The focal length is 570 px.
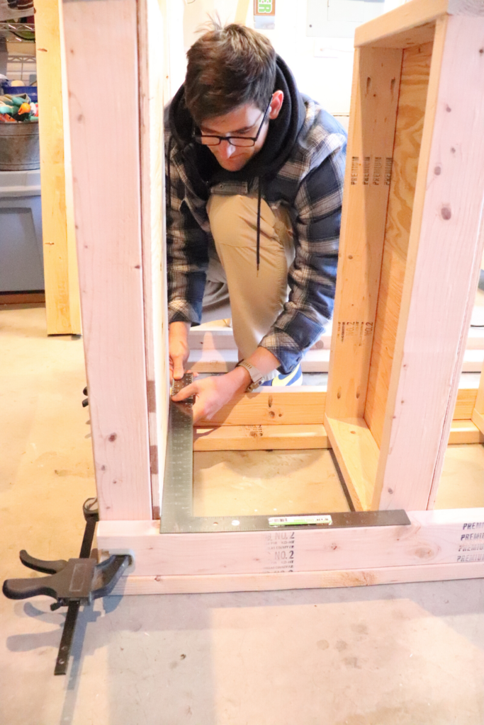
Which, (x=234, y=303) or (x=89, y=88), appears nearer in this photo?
(x=89, y=88)

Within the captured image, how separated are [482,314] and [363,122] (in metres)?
1.35

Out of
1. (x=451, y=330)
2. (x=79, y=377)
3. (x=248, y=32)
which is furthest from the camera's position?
(x=79, y=377)

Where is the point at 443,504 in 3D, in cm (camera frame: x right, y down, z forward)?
(46, 33, 130)

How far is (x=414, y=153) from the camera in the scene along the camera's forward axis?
1147mm

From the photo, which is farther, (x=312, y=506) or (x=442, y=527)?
(x=312, y=506)

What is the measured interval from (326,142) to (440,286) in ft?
2.06

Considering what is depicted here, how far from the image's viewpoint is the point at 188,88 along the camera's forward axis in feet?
3.79

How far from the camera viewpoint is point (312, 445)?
1.46 m

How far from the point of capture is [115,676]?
34.9 inches

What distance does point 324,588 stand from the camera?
106 cm

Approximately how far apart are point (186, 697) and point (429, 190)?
0.85 meters

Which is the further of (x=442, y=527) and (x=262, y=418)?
(x=262, y=418)

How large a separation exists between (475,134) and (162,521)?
0.81 m

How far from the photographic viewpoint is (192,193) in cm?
151

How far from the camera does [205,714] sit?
0.83 meters

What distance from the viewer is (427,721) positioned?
0.83 metres

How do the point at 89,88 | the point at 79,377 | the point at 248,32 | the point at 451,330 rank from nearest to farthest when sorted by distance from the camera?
the point at 89,88 → the point at 451,330 → the point at 248,32 → the point at 79,377

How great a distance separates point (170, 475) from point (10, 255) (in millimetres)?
1685

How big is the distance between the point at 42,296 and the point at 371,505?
1977 mm

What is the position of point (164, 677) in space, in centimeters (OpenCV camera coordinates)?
(-12, 49, 88)

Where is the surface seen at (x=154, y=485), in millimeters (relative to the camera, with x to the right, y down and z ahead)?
(-155, 218, 1005)

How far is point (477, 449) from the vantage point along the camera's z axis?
59.6 inches
